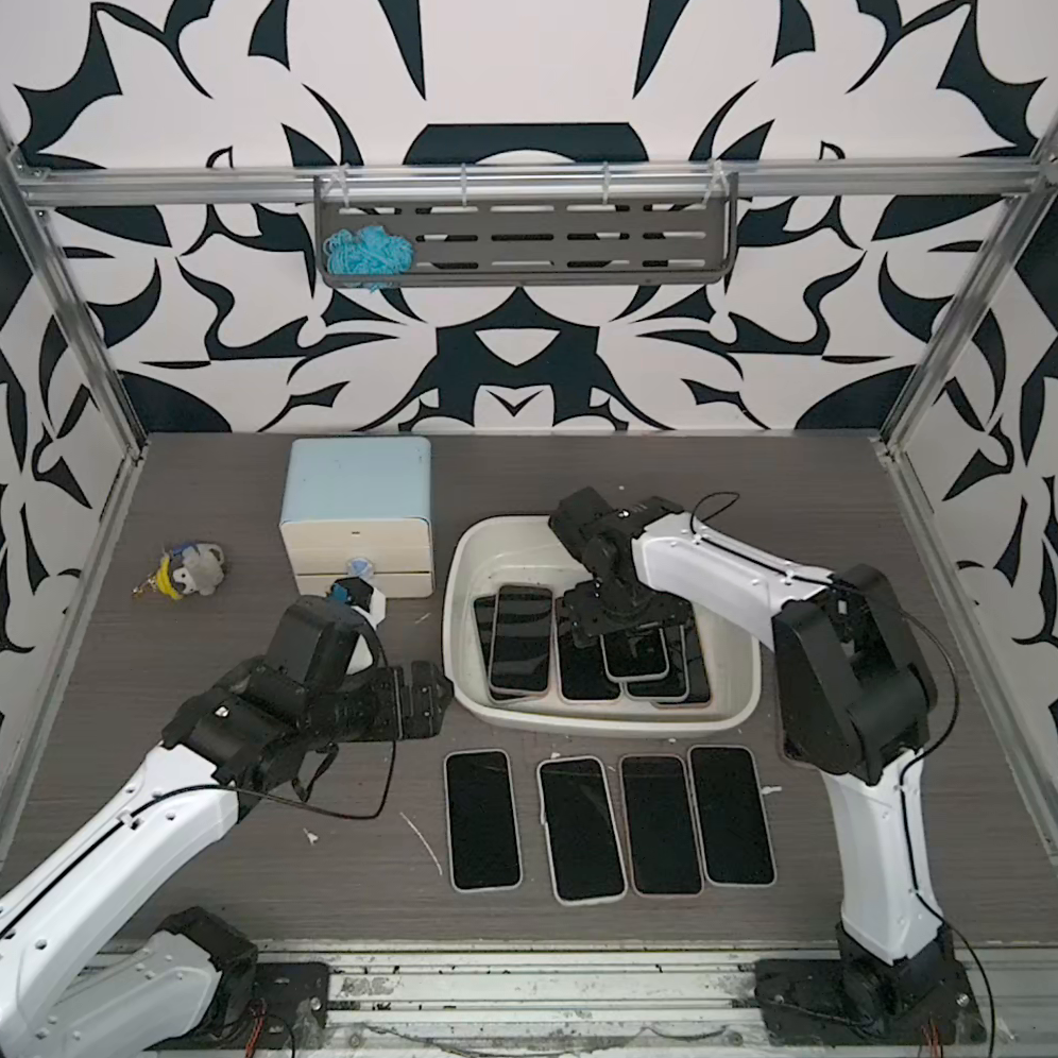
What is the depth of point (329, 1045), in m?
0.736
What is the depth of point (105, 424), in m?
1.208
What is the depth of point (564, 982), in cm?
77.1
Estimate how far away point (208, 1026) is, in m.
0.656
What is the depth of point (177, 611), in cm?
102.1
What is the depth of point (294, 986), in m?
0.759
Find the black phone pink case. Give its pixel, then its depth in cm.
(483, 839), 84.9 cm
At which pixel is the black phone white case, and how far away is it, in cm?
(657, 789), 88.2 cm
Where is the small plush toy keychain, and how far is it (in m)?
(193, 570), 1.009 m
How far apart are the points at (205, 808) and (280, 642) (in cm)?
13.5
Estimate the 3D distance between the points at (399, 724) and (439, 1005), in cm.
29.3
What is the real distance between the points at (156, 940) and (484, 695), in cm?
43.0
